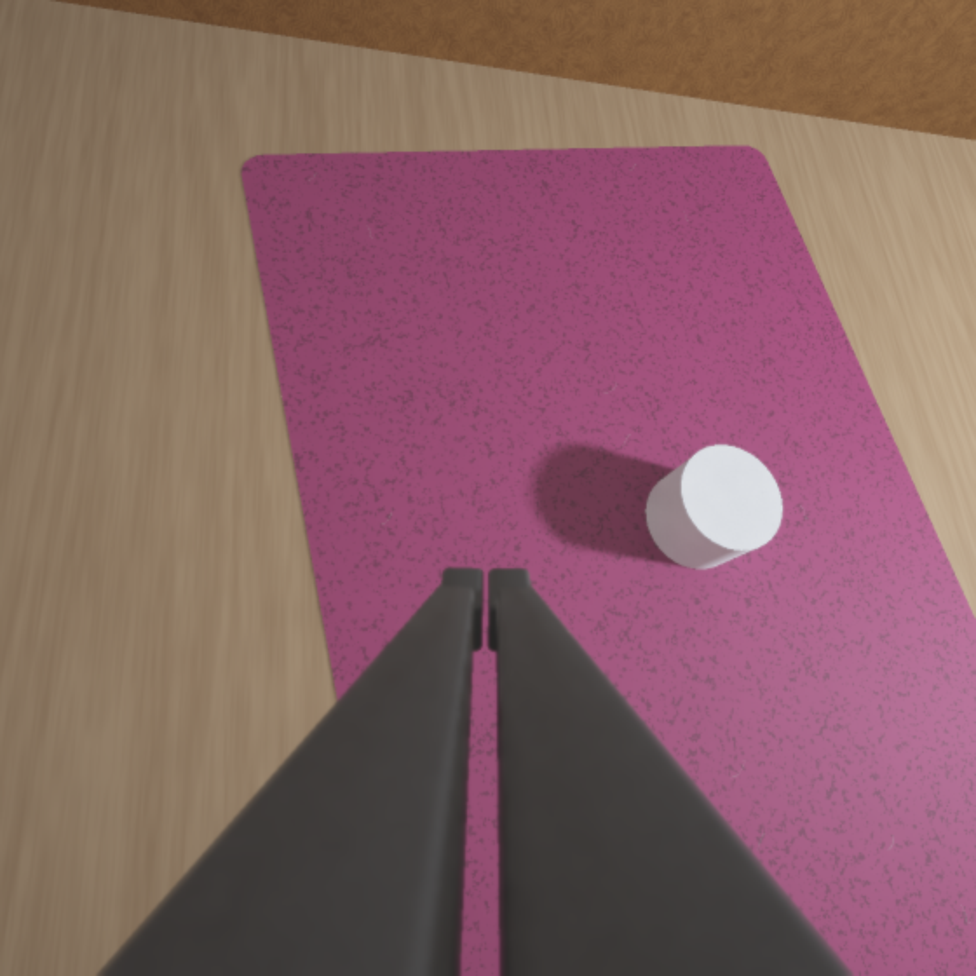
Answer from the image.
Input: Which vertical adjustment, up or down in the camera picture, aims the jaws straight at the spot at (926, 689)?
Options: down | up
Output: down
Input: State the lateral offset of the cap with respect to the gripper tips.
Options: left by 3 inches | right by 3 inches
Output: right by 3 inches
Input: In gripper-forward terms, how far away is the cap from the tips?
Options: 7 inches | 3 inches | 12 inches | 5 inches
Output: 5 inches
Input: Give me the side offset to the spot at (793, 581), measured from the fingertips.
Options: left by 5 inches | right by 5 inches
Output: right by 5 inches
